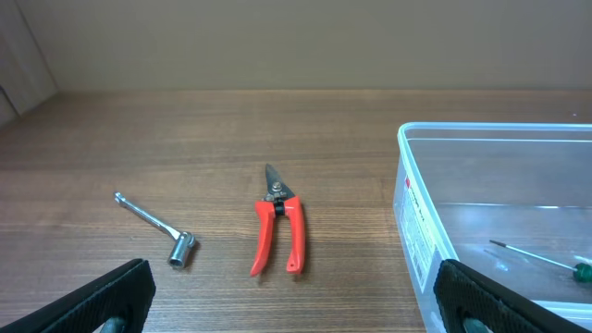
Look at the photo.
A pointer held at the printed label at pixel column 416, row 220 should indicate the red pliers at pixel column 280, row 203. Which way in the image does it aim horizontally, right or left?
left
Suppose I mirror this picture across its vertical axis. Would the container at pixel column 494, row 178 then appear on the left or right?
left
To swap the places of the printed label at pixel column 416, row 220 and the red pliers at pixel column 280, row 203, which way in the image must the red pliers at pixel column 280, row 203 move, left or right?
right
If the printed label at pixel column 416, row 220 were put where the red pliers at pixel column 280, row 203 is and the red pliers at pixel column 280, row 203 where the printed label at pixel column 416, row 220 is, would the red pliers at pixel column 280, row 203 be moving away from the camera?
no
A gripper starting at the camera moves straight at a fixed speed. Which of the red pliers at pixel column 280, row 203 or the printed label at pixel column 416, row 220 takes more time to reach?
the red pliers
